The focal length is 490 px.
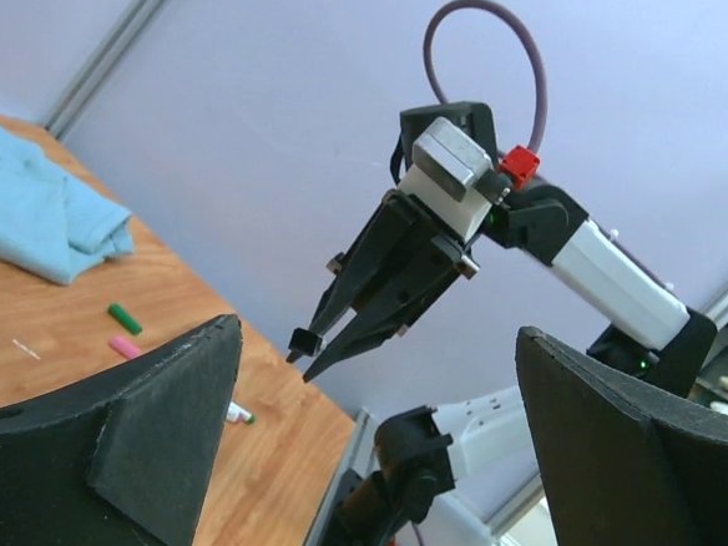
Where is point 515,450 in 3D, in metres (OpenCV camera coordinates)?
(0.157, 0.184, 0.498)

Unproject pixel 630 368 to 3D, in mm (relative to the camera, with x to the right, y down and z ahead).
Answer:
(277, 99, 494)

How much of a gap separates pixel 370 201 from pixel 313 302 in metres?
0.19

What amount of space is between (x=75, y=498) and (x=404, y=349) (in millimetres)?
756

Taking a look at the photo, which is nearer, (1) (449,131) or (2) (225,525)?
(1) (449,131)

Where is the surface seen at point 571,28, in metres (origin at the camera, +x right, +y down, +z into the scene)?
(0.319, -0.376, 0.731)

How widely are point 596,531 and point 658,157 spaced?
788 millimetres

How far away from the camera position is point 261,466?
512mm

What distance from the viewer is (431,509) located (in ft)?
2.35

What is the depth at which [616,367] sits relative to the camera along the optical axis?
50.1 cm

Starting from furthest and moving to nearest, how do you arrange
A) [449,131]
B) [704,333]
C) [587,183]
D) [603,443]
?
[587,183], [704,333], [449,131], [603,443]

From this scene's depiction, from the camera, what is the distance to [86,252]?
0.57 meters

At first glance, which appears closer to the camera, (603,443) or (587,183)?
(603,443)

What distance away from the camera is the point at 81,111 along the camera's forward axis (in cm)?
85.7

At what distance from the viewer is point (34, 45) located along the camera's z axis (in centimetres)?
72.5

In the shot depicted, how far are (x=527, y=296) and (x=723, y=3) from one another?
0.52 m

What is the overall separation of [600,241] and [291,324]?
21.04 inches

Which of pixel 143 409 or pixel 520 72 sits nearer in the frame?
pixel 143 409

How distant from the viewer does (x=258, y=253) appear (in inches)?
32.65

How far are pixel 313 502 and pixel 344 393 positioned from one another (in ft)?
1.03

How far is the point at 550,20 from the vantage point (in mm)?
735

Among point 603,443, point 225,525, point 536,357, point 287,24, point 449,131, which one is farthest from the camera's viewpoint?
point 287,24

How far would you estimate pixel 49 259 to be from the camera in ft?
1.63
